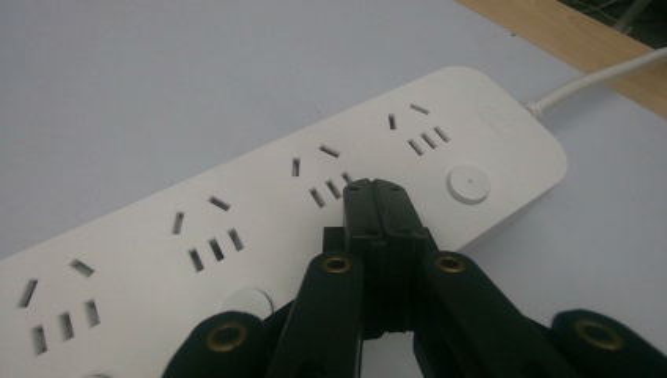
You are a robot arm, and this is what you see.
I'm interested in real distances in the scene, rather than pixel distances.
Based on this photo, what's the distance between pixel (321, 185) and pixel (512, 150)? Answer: 7.2 centimeters
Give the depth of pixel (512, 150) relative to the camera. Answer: 12.6 centimeters
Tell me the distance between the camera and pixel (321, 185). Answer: 11.4 centimeters
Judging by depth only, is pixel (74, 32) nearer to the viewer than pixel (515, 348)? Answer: no
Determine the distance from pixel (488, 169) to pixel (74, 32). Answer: 22.8 centimeters
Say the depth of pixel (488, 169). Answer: 12.1 centimeters
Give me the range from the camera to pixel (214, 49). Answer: 19.0 centimeters
